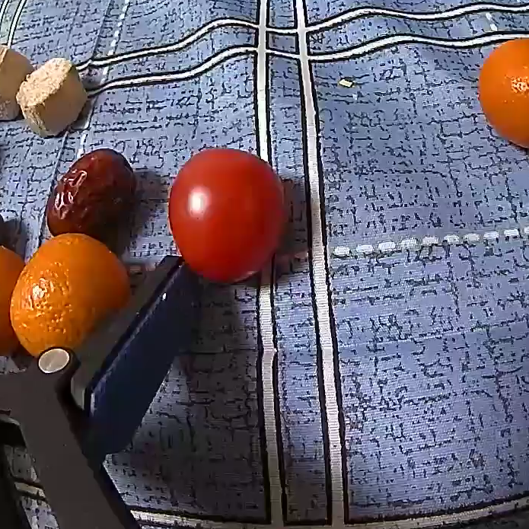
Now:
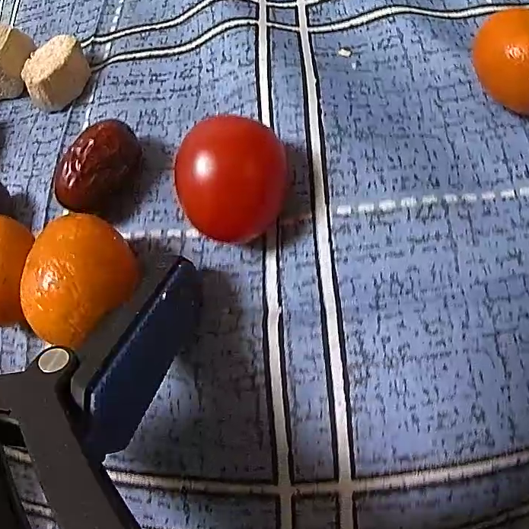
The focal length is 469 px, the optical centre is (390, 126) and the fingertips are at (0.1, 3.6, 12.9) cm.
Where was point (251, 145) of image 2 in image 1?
[248, 181]
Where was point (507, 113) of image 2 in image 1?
[512, 147]
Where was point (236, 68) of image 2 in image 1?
[235, 101]
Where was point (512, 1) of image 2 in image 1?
[519, 29]
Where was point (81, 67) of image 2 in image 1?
[77, 92]
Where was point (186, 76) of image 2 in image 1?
[183, 104]
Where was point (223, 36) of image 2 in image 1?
[222, 66]
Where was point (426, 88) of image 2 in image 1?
[429, 122]
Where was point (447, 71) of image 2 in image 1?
[451, 104]
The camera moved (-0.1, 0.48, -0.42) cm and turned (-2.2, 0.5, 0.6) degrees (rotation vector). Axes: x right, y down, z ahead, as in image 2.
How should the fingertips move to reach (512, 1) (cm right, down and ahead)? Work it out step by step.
Match in image 1: (519, 29)
Lens distortion: small
Without the rotation = (519, 29) rotated by (2.2, -0.5, -0.6) degrees = (515, 9)
Shift in y = 9 - 1 = 8 px, too small to triangulate
Depth ~ 16.8 cm
Right of the camera ~ 4.6 cm
Down from the camera ~ -4.7 cm
Offset = (right, down, depth) - fingertips = (4.6, -4.7, 16.8) - (0.1, 3.6, 12.9) = (4.5, -8.3, 3.9) cm
Would closing now pinch that exact spot? no
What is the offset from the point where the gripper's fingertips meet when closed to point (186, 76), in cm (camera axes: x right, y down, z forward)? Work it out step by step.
Match in image 1: (183, 104)
Lens distortion: too large to triangulate
Depth ~ 15.0 cm
Right of the camera ~ -7.1 cm
Down from the camera ~ -1.7 cm
Offset = (right, down, depth) - fingertips = (-7.1, -1.7, 15.0) - (0.1, 3.6, 12.9) = (-7.2, -5.3, 2.1) cm
Would closing now pinch that exact spot? no
